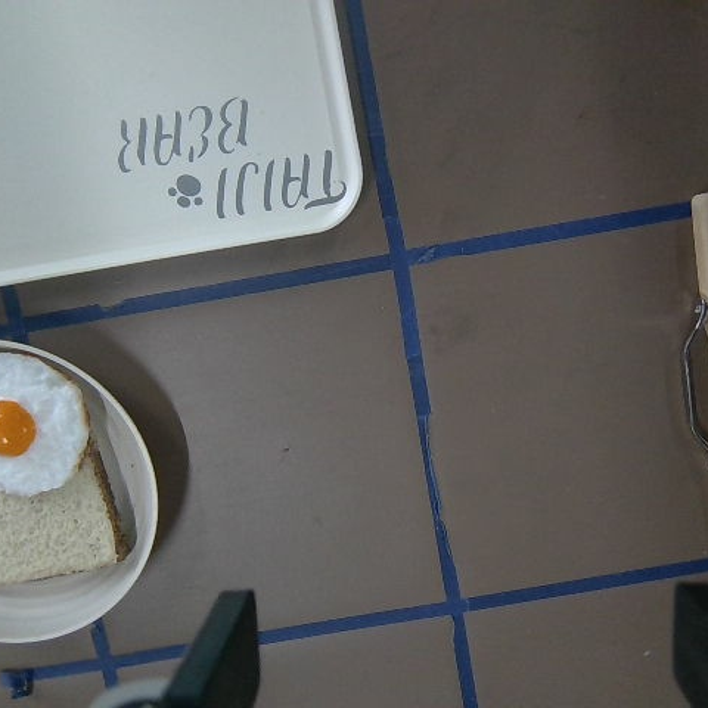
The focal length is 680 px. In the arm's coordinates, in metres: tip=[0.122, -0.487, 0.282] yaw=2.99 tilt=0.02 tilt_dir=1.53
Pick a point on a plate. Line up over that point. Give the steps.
Plate: pixel (50, 608)
Spot straight below the gripper: (429, 395)
Error right in the image ≈ -0.250 m
Error up in the image ≈ -0.136 m
Image right, in the arm's axes = (cos(yaw), sin(yaw)) = (cos(2.99), sin(2.99)) = (-0.989, 0.151)
Image up, in the arm's axes = (-sin(yaw), cos(yaw)) = (-0.151, -0.989)
Move = error right · image right + error up · image up = -0.250 · (-0.989, 0.151) + (-0.136) · (-0.151, -0.989) = (0.268, 0.097) m
Target = tip + move = (0.122, -0.487) + (0.268, 0.097) = (0.390, -0.390) m
Distance to move = √(0.268² + 0.097²) = 0.285 m
Lined up to begin with (within 0.02 m)? 0.285 ≥ 0.02, so no
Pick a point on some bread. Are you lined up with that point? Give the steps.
Bread: pixel (58, 531)
Spot straight below the gripper: (429, 395)
Error right in the image ≈ -0.237 m
Error up in the image ≈ -0.081 m
Image right, in the arm's axes = (cos(yaw), sin(yaw)) = (cos(2.99), sin(2.99)) = (-0.989, 0.151)
Image up, in the arm's axes = (-sin(yaw), cos(yaw)) = (-0.151, -0.989)
Move = error right · image right + error up · image up = -0.237 · (-0.989, 0.151) + (-0.081) · (-0.151, -0.989) = (0.247, 0.044) m
Target = tip + move = (0.122, -0.487) + (0.247, 0.044) = (0.369, -0.443) m
Distance to move = √(0.247² + 0.044²) = 0.251 m
Lined up (within 0.02 m)? 0.251 ≥ 0.02, so no
